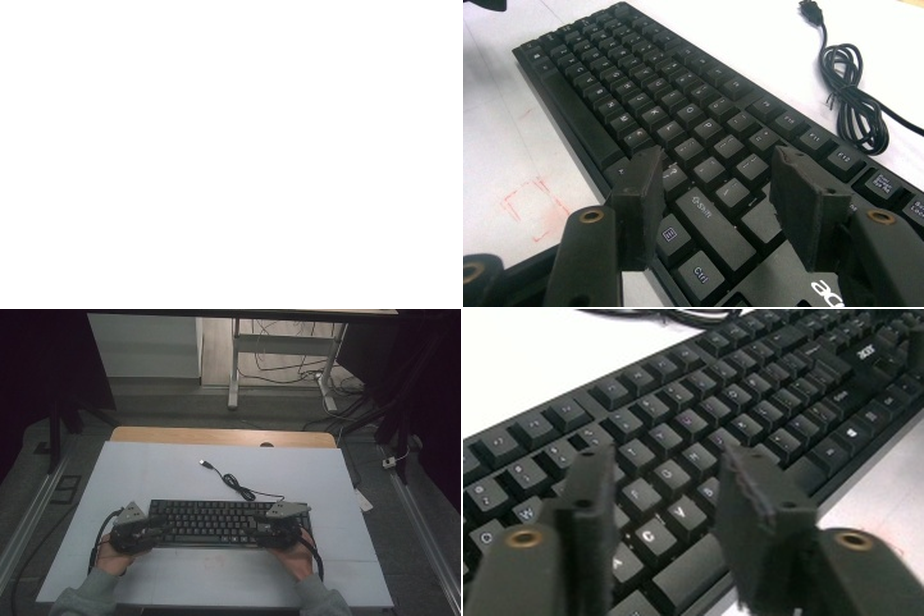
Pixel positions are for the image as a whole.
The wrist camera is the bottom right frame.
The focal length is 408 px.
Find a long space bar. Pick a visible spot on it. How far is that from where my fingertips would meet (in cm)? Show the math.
Where the fingertips would meet: pixel (657, 499), depth ~ 10.8 cm
Long space bar: pixel (692, 574), depth ~ 16.2 cm
Forward = object depth - fingertip depth = 16.2 - 10.8 = 5.4 cm
Right of the fingertips ~ 1.7 cm
Down from the fingertips ~ 2.7 cm
Straight-line distance = sqrt(forward**2 + right**2 + down**2) = sqrt(5.4**2 + 1.7**2 + 2.7**2) = 6.3 cm
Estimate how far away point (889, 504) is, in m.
0.224
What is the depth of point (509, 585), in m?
0.065
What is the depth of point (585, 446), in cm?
19.0
